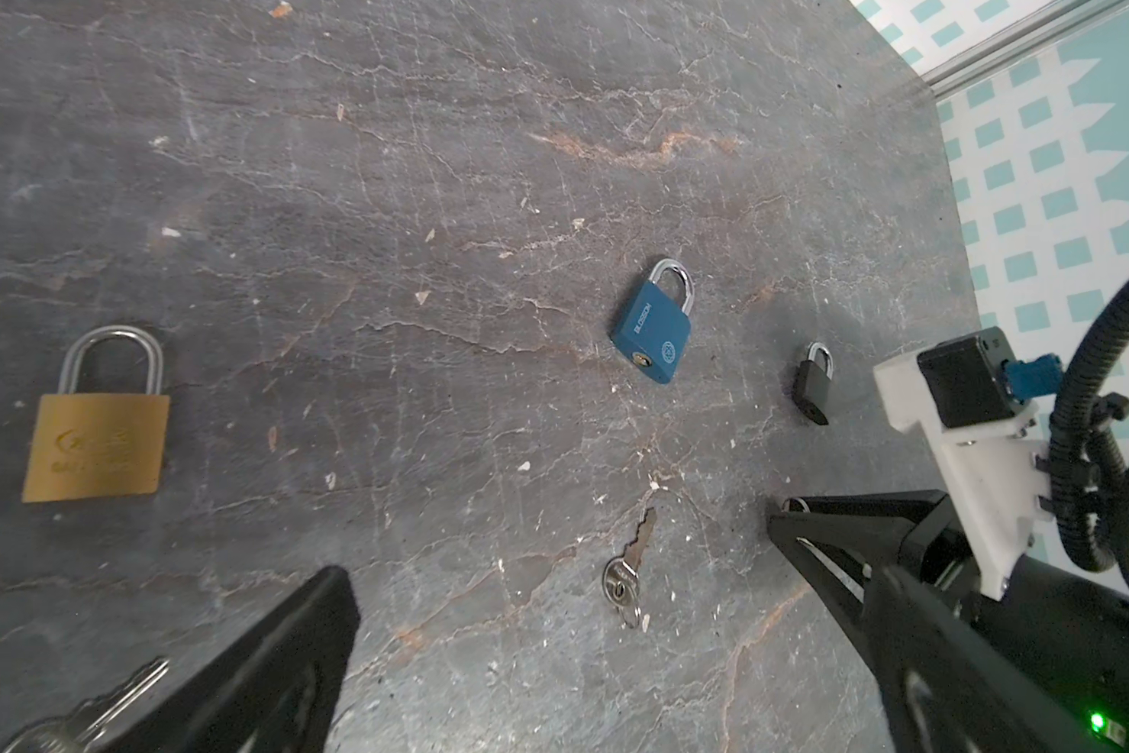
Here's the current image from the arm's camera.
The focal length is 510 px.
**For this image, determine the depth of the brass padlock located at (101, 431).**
13.0 centimeters.

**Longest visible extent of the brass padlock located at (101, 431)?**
4.3 centimeters.

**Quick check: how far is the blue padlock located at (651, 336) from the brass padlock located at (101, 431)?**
19.5 centimeters.

